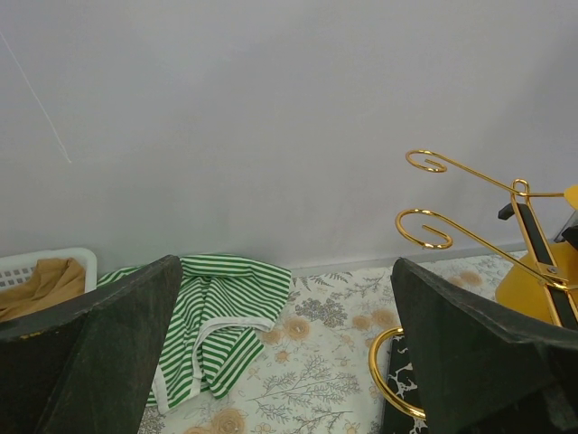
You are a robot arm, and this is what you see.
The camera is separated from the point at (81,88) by 403 mm.
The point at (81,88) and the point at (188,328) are 338 mm apart.
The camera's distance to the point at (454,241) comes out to 724 mm.
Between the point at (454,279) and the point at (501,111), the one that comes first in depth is the point at (501,111).
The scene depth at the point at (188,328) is 504 mm.
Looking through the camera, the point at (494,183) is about 621 mm away.
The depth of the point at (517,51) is 500 mm.
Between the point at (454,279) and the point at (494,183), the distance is 189 mm.
